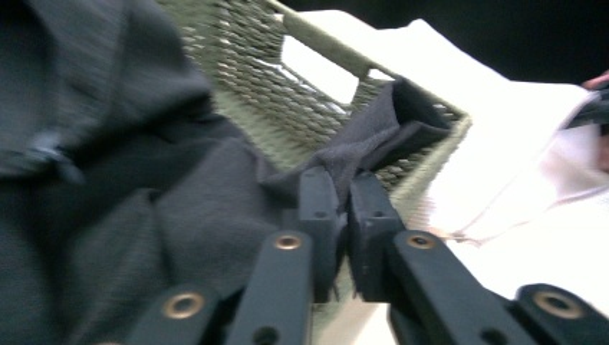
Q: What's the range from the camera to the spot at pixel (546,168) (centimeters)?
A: 42.2 cm.
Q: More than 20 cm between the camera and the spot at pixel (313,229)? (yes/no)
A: No.
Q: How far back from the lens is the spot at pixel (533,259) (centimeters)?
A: 30.4 cm.
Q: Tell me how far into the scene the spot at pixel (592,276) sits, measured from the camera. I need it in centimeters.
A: 30.9 cm.
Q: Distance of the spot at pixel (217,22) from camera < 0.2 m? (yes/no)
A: No.
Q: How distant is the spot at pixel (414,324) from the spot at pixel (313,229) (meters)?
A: 0.031 m.
